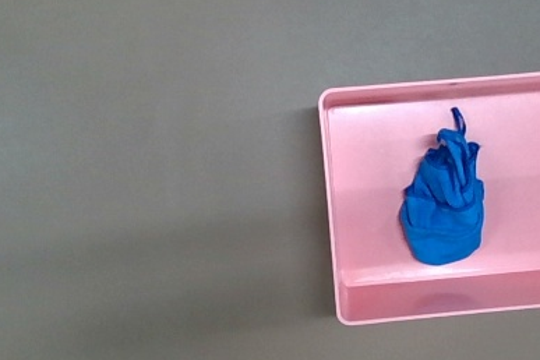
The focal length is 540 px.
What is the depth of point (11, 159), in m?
0.62
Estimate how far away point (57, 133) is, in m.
0.62
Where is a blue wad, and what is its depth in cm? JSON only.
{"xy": [440, 215], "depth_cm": 61.4}
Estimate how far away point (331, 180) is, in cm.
62.5
